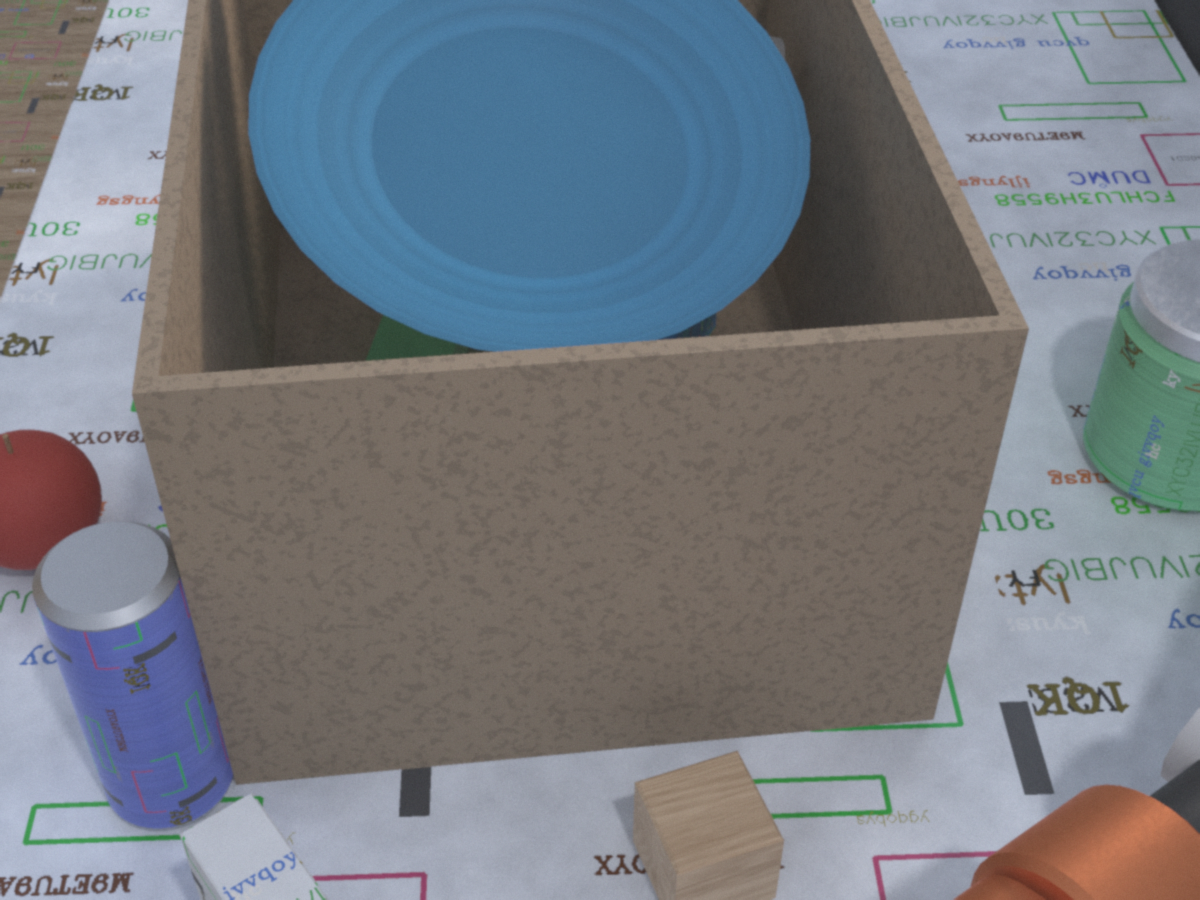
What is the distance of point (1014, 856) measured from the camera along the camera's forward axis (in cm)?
48.4

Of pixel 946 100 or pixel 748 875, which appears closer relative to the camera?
pixel 748 875

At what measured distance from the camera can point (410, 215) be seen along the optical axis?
67.2cm

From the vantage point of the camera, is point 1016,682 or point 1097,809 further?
point 1016,682

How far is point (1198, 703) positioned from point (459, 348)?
402mm

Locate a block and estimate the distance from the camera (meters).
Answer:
(707, 833), 0.605 meters

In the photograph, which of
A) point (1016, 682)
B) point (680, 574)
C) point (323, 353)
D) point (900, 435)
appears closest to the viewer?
point (900, 435)

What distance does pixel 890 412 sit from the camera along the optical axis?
0.56 m

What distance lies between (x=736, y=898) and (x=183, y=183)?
0.35 m

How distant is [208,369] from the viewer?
63.3cm

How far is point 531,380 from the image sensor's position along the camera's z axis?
0.54m

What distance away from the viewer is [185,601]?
0.59 m

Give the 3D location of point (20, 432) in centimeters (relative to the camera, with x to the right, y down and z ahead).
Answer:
(-26.9, -0.8, 74.2)

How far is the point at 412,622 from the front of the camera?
24.13 inches

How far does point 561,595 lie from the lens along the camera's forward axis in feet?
2.01

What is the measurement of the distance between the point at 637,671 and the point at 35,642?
282 mm

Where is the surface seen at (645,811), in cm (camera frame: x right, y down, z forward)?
(1.8, 13.9, 61.7)

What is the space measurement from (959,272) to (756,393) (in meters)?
0.10

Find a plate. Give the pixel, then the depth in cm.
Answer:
(531, 161), 69.4 cm
